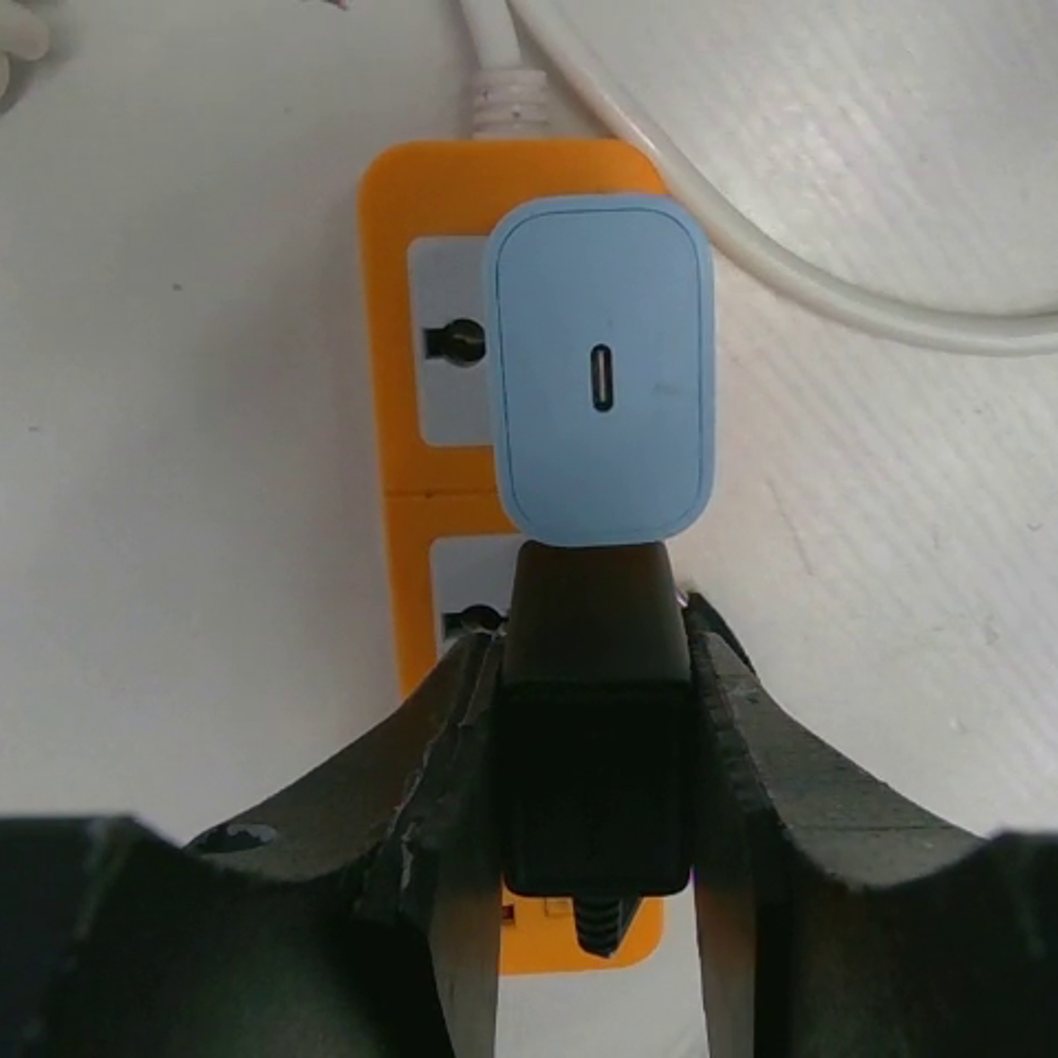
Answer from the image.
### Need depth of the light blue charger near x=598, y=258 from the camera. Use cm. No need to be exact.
~11 cm.

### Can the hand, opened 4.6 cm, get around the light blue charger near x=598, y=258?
Yes.

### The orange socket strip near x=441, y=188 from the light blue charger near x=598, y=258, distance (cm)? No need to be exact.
~5 cm.

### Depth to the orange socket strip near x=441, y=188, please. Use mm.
~147 mm.

